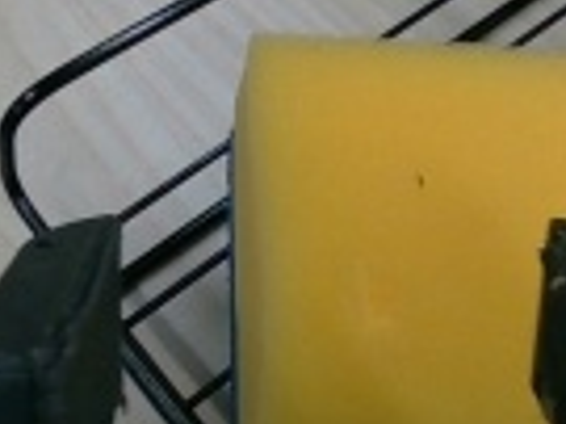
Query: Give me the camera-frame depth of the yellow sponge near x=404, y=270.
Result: roughly 13.7cm
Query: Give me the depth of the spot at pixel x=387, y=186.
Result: roughly 14.2cm
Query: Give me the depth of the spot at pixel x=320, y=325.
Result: roughly 13.2cm
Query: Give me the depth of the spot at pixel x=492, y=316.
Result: roughly 13.5cm
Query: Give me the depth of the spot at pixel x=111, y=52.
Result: roughly 15.7cm
